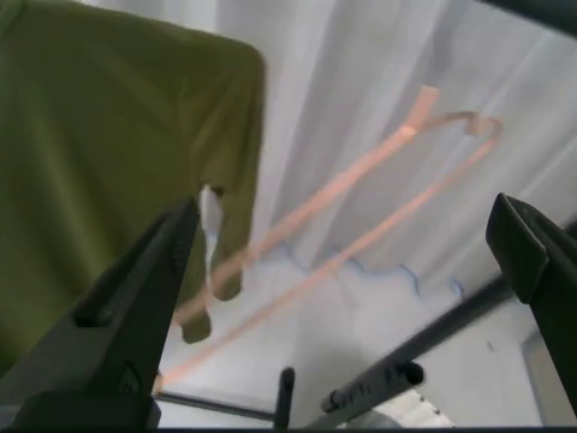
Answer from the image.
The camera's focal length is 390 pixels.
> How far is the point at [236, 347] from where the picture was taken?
Approximately 111.2 cm.
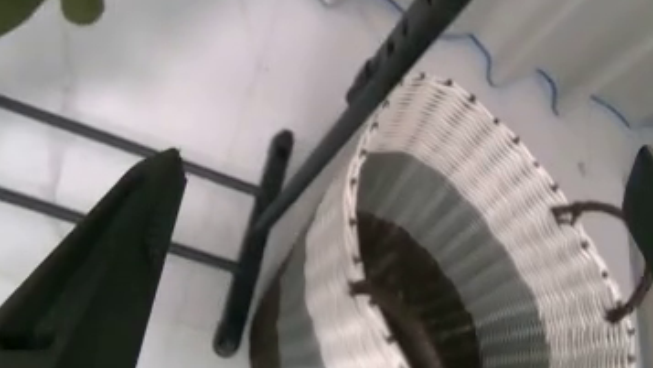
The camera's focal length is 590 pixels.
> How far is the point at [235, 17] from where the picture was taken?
Approximately 117.3 cm.
